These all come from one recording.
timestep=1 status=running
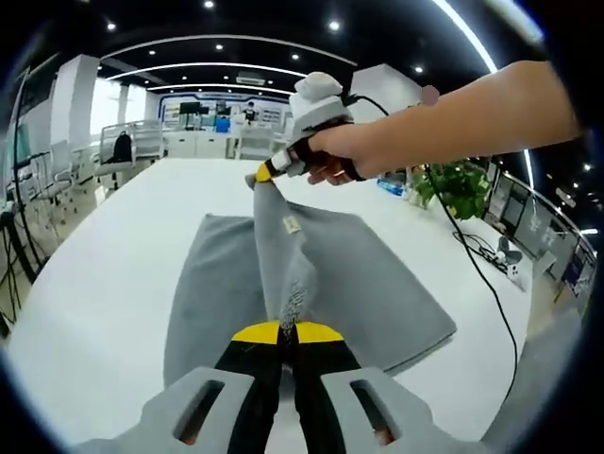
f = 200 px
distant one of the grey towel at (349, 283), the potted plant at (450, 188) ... The potted plant
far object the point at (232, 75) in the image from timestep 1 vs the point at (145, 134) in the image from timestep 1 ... The point at (232, 75) in the image from timestep 1
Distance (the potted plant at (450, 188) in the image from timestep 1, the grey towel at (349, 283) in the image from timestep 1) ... 691mm
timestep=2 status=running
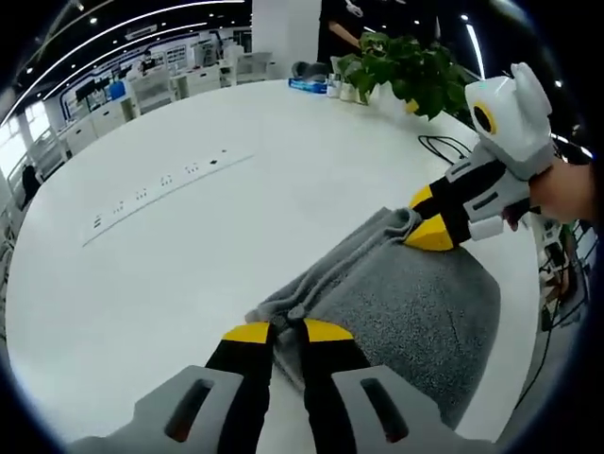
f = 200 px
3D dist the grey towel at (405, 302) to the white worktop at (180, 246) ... 202mm
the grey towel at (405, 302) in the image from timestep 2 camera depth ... 120mm
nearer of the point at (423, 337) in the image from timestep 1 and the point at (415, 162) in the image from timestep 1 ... The point at (415, 162) in the image from timestep 1
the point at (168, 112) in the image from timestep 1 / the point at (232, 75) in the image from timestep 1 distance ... 2427mm
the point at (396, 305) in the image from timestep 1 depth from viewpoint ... 252mm
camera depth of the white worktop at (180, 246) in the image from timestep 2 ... 173mm
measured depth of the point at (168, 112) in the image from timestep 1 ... 4783mm
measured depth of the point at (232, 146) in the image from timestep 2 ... 294mm
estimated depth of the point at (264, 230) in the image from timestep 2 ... 191mm
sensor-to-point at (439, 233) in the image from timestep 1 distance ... 582mm
